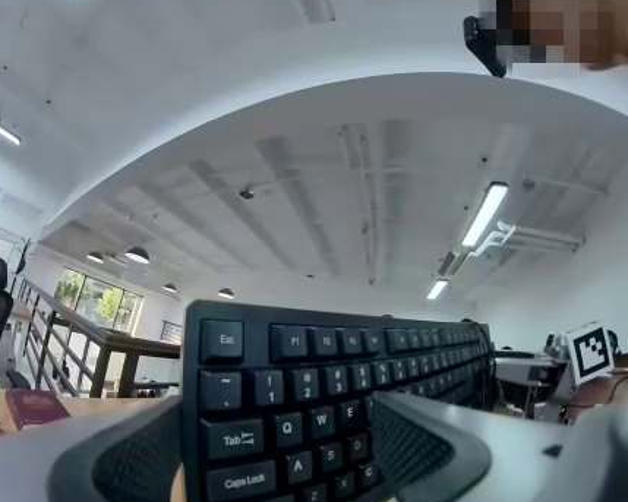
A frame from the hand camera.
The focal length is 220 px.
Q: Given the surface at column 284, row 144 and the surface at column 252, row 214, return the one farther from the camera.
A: It would be the surface at column 252, row 214.
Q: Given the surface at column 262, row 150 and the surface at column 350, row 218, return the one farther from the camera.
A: It would be the surface at column 350, row 218.
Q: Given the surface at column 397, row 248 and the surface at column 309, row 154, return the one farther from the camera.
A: It would be the surface at column 397, row 248.
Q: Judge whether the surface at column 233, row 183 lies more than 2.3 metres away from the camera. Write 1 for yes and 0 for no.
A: 1
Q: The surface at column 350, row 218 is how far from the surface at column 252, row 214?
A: I get 2.02 metres.
